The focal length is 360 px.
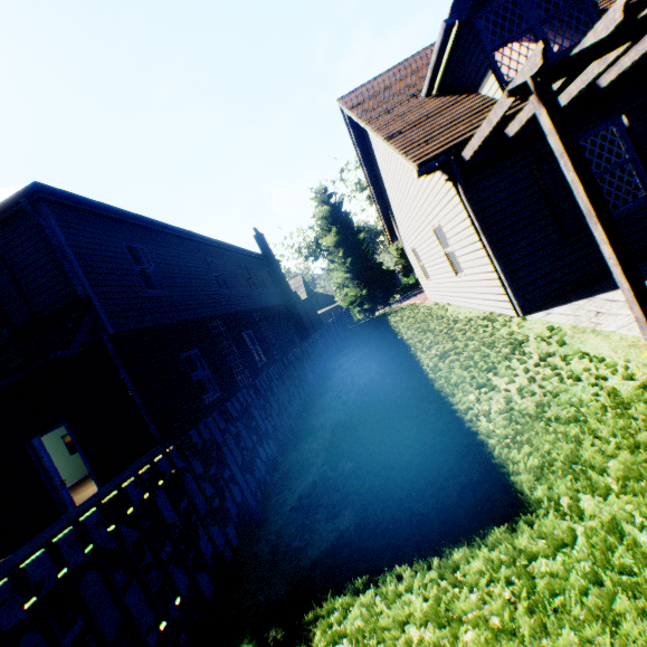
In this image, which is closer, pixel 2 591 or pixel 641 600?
pixel 641 600

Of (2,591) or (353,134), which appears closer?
(2,591)

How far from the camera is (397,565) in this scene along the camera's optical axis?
2471mm

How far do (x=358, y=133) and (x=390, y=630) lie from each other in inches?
537

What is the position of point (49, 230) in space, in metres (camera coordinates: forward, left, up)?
(7.84, 5.90, 2.01)

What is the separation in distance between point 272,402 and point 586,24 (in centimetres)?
935

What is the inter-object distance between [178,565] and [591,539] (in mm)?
2953

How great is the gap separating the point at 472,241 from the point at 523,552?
6248 mm

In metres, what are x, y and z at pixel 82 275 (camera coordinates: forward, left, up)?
(8.01, 5.32, 1.07)

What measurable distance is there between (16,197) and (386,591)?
955cm

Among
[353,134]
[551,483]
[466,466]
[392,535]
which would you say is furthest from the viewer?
[353,134]

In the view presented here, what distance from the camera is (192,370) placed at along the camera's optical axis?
11126 millimetres

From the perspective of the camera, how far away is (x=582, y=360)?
3997mm

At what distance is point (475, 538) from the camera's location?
7.92ft

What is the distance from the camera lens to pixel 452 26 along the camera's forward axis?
20.3 ft

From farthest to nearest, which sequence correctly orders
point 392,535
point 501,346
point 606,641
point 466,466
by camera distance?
1. point 501,346
2. point 466,466
3. point 392,535
4. point 606,641

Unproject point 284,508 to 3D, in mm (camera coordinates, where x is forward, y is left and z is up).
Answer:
(4312, 460, -2208)

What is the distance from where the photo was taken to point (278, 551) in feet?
11.6

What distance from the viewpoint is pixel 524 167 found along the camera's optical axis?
6.62 m

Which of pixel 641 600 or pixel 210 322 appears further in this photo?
pixel 210 322

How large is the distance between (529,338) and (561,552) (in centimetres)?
414

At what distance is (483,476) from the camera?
296 centimetres

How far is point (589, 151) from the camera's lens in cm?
667
